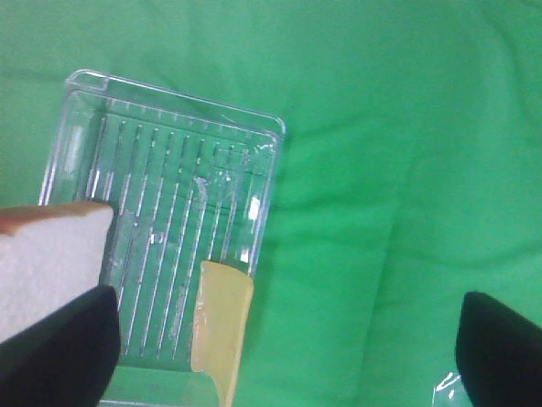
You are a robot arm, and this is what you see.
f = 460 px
1. Along the gripper's pointing direction, how far is the fingertip plane from the white bread slice at (51, 245)?
That'd be 11.8 centimeters.
2. Where's the white bread slice at (51, 245) relative to the claw, left or right?
Left!
